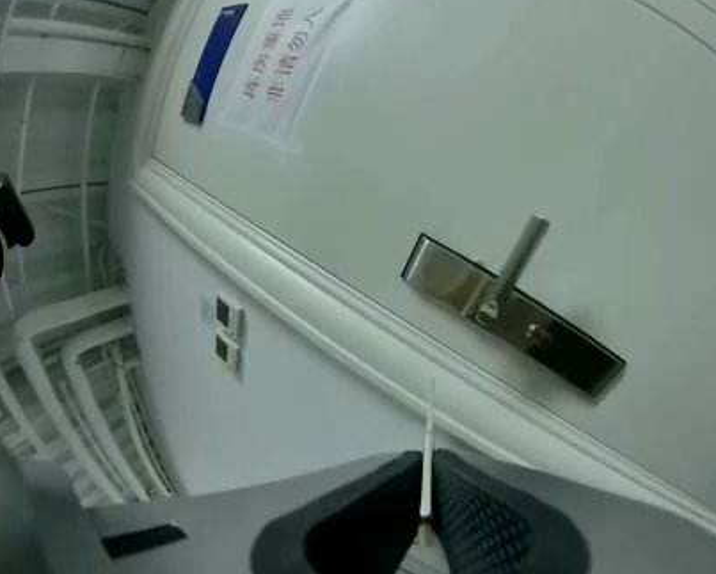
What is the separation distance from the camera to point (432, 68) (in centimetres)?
29.8

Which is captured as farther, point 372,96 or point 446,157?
point 372,96

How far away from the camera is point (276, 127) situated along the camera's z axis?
17.71 inches

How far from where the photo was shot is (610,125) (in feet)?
0.655

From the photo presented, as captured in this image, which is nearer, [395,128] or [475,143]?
[475,143]

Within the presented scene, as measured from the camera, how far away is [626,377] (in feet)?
0.750

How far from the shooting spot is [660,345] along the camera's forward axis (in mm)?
198

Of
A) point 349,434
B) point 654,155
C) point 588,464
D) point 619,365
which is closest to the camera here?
point 654,155

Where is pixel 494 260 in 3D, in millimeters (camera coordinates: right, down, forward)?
(169, -37, 306)

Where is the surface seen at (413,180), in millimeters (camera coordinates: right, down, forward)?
(69, -144, 345)

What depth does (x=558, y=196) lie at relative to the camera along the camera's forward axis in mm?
251

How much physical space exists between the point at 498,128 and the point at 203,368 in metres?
0.937

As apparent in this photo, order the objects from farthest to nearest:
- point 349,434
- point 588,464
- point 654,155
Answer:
point 349,434 → point 588,464 → point 654,155

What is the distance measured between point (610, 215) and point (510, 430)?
0.328 m

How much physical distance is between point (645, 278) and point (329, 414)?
0.590m

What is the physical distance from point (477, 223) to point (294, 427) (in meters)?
0.604

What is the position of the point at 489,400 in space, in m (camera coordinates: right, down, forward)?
(0.187, 0.167, 0.336)

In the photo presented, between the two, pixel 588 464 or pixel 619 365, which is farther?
pixel 588 464

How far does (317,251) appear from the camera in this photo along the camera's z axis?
1.493 ft

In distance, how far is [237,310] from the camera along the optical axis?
1.919ft

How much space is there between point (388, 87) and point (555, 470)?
617 millimetres

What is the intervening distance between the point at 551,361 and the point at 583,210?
0.643ft

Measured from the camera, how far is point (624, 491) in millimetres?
218
